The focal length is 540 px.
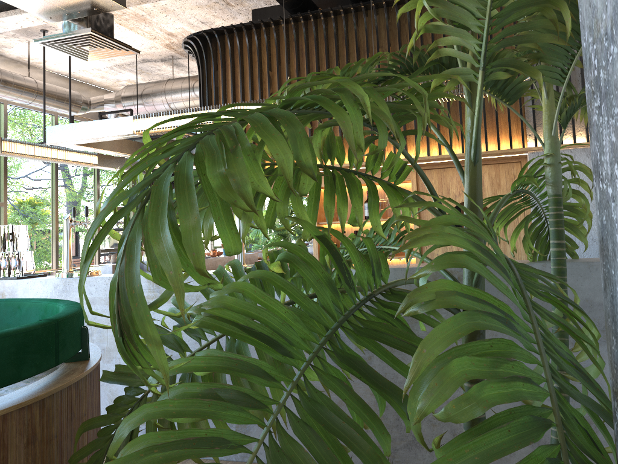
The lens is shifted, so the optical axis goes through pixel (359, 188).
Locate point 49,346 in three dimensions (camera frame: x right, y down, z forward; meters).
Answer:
(-1.09, 0.55, 1.87)

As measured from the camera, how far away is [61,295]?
12.8 ft

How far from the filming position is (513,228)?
499 cm

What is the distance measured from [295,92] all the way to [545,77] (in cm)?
149

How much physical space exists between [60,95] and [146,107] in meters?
1.22

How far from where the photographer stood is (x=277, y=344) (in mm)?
1301

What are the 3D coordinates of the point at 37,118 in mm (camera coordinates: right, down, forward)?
(-5448, -1195, 9034)

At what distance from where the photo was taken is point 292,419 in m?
1.20

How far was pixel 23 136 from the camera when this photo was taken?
345 inches

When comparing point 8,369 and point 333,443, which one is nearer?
point 333,443

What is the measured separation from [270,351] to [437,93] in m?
0.82

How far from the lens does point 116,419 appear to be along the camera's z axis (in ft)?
5.70

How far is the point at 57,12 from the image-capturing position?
4.40 metres

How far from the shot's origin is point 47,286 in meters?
3.94

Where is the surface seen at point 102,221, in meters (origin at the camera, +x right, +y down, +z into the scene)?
(-0.46, 0.06, 0.95)

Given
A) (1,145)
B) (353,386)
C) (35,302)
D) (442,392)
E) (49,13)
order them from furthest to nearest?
(1,145)
(49,13)
(353,386)
(35,302)
(442,392)

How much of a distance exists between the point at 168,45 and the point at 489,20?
7621 mm

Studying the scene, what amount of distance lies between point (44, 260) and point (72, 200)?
1198 millimetres

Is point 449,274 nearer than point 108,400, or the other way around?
point 449,274

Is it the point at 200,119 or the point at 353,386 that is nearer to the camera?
the point at 200,119

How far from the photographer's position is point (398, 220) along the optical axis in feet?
3.94

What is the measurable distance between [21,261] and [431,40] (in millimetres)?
3837

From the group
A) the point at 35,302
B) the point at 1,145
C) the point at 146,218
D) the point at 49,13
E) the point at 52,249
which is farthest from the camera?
the point at 52,249
